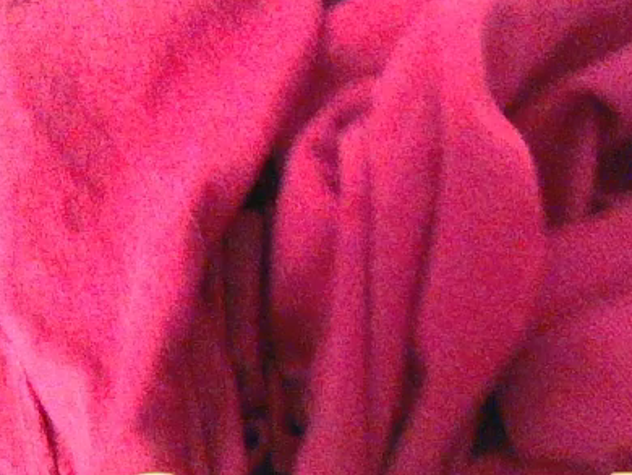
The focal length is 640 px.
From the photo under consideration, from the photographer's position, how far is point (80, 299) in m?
0.125

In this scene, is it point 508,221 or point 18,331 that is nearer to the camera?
point 508,221

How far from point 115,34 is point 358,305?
0.072m

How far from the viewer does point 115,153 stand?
129 mm

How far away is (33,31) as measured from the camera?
0.128 meters

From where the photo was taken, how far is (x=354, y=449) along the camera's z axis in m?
0.105

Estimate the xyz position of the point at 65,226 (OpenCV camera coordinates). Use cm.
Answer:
(-4.7, -0.2, 12.6)

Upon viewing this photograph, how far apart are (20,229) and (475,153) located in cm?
8.5

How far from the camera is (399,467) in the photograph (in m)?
0.106

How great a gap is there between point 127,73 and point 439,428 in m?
0.089

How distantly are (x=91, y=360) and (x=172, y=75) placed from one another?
0.189 ft

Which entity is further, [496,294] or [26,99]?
[26,99]

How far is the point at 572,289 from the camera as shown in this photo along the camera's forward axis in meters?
0.110

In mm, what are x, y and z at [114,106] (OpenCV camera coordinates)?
(-39, -25, 129)

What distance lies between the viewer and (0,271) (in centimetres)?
12.6

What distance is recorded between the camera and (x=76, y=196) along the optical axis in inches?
5.01

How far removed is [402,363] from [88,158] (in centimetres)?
7.2

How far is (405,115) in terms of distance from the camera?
103mm

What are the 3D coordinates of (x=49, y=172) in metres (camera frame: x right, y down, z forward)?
(-0.050, -0.012, 0.126)

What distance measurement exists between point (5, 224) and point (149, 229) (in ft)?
0.086
